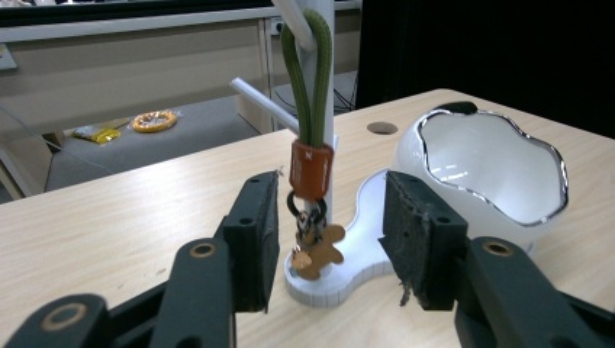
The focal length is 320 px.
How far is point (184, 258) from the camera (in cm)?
6.5
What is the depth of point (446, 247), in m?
0.07
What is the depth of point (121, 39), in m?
1.29
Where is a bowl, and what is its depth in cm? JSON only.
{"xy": [492, 168], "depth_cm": 29.7}
